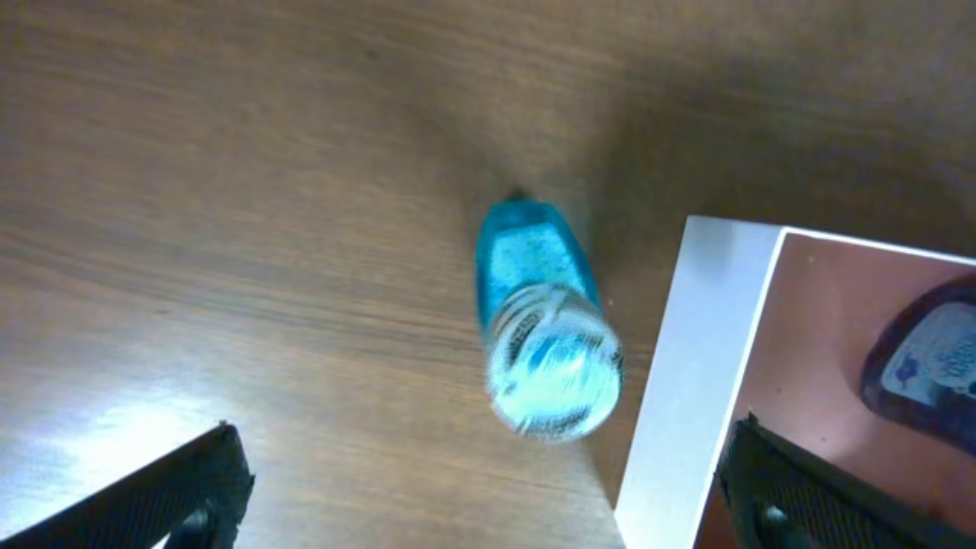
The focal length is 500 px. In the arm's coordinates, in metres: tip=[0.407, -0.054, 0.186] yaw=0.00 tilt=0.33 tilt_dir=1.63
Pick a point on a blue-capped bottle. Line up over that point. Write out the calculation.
Blue-capped bottle: at (554, 353)
Going straight down, the gripper lands at: (493, 291)
Gap right in the picture ≈ 0.020 m
Gap up in the picture ≈ 0.002 m
Picture right, in the arm's axes = (cos(yaw), sin(yaw)) = (cos(0.00), sin(0.00)) = (1.000, 0.000)
Picture up, in the arm's axes = (-sin(yaw), cos(yaw)) = (0.000, 1.000)
Move = gap right · picture right + gap up · picture up = 0.020 · (1.000, 0.000) + 0.002 · (0.000, 1.000) = (0.020, 0.002) m
Target = tip + move = (0.407, -0.054) + (0.020, 0.002) = (0.427, -0.052) m
Distance to move = √(0.020² + 0.002²) = 0.02010 m
Already lined up (within 0.02 m)? 0.02010 ≥ 0.02, so no
